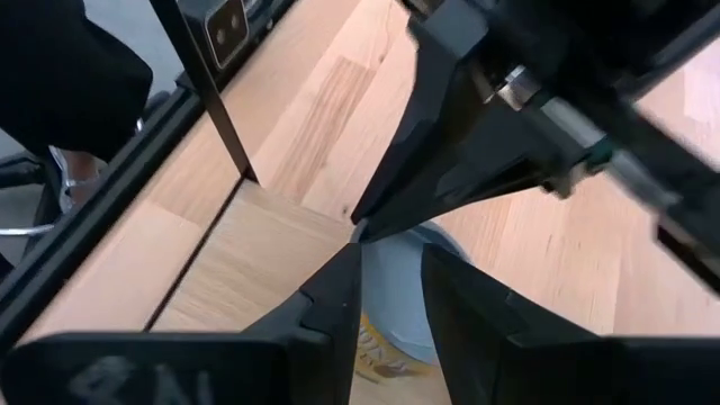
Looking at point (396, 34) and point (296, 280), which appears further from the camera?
point (396, 34)

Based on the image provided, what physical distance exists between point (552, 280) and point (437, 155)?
0.184 metres

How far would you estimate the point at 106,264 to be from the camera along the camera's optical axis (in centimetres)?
21.8

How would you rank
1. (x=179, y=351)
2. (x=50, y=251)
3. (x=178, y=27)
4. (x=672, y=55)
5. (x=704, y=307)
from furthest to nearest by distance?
(x=704, y=307)
(x=50, y=251)
(x=178, y=27)
(x=672, y=55)
(x=179, y=351)

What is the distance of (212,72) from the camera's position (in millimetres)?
267

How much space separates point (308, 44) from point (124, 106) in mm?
429

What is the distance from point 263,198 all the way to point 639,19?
0.565 ft

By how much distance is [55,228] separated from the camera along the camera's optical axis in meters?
0.218

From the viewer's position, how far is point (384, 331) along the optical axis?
135 mm

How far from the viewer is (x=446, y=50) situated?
0.115 meters

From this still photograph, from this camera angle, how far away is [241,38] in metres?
0.278

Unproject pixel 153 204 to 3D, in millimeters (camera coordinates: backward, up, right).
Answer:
(-237, -2, -133)

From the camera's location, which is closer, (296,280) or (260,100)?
(296,280)

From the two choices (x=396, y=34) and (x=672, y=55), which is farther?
(x=396, y=34)

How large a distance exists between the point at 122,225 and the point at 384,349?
0.187m

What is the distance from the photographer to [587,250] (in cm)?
27.6

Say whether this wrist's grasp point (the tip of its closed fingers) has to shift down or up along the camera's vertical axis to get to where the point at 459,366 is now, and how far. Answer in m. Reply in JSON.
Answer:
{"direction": "down", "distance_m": 0.017}

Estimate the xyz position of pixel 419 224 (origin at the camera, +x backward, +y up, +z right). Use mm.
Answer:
(-154, -10, 26)

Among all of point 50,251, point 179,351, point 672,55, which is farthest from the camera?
point 50,251

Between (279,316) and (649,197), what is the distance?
105mm

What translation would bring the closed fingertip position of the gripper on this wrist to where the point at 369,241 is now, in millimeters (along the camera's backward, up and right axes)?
(-37, 2, -6)

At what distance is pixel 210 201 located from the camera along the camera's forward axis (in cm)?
24.3

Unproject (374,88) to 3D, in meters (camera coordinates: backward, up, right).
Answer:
(-0.305, 0.094, 0.014)

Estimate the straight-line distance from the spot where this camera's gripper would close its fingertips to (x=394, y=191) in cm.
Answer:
3.8

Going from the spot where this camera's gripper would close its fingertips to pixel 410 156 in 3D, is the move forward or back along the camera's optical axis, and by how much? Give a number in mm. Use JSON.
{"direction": "forward", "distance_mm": 24}

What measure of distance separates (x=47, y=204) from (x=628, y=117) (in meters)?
1.075

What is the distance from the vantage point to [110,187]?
0.233m
